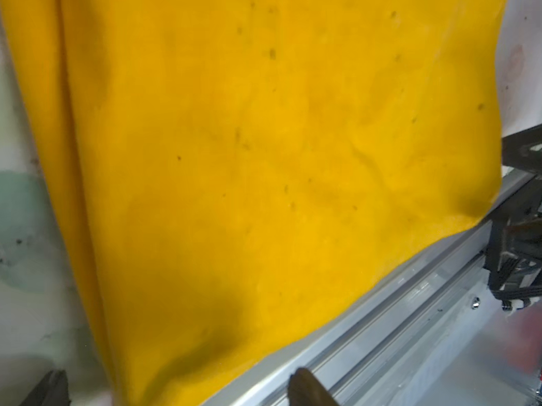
A string stretched from the spot at (299, 301) to the spot at (325, 354) would measure 8.2 cm.
As the crow flies, the spot at (395, 75) to the spot at (127, 252) is 10.7 cm.
Going straight from the spot at (19, 23) to the spot at (95, 227) covers 4.1 cm.
Of the spot at (299, 301) and the spot at (127, 252), the lower depth value goes to the spot at (127, 252).
Of the spot at (19, 23) and the spot at (325, 354), the shallower in depth is the spot at (19, 23).
The camera is separated from the spot at (95, 227) by 7.2 cm.
From the camera's viewpoint, the farther of the spot at (46, 252) and the spot at (395, 75) is the spot at (395, 75).
